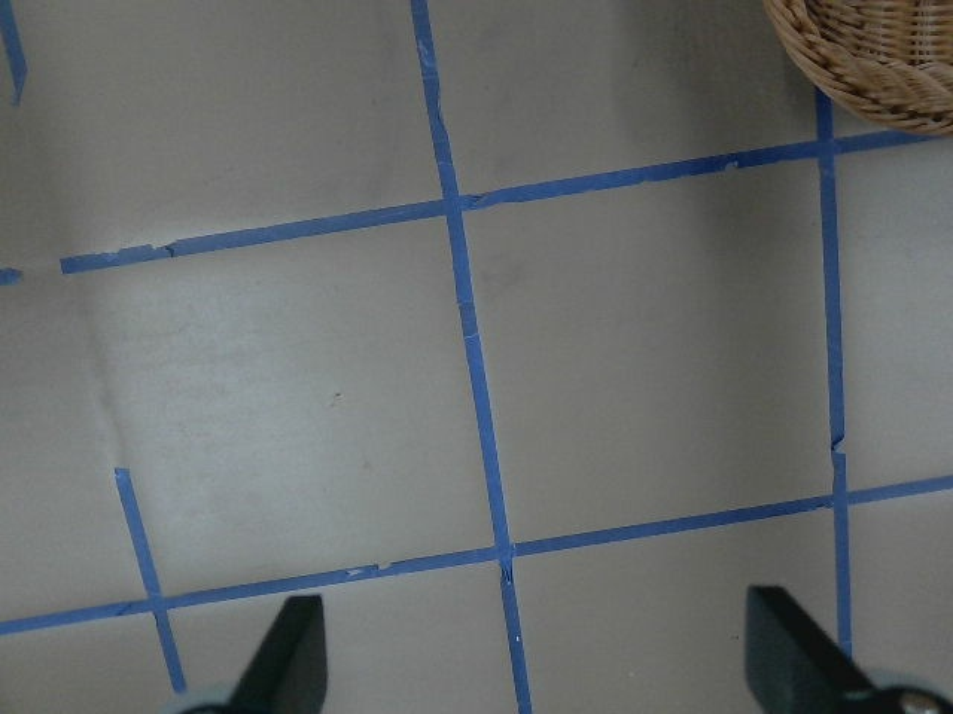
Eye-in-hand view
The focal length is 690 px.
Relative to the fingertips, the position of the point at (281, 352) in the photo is higher.
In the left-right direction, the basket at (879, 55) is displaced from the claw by 224 mm right.
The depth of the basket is 408 mm.
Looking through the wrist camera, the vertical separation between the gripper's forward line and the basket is 208 mm up.
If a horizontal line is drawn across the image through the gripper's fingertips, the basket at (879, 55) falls above it.
